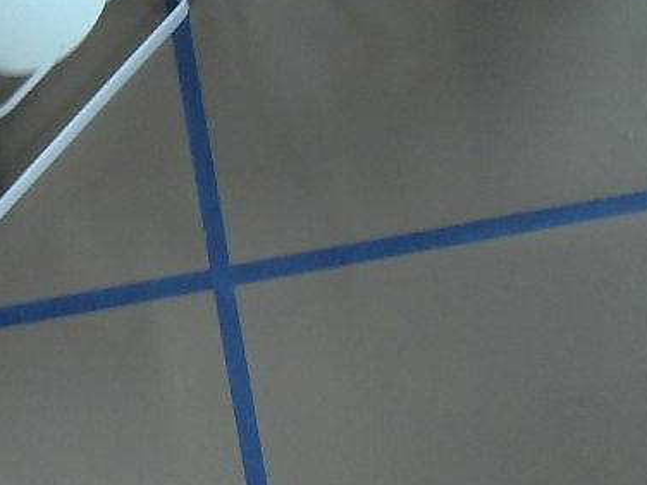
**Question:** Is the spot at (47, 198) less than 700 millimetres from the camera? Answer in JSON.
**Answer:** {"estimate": true}

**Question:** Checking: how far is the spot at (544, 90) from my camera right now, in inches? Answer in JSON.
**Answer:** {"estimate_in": 16.6}

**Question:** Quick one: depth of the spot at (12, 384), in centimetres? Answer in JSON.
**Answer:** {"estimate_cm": 37.8}

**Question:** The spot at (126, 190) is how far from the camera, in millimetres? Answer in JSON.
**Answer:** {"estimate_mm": 395}

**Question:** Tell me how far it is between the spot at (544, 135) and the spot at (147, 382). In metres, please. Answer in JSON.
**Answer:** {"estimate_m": 0.235}

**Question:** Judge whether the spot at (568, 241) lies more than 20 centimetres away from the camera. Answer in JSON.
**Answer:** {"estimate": true}

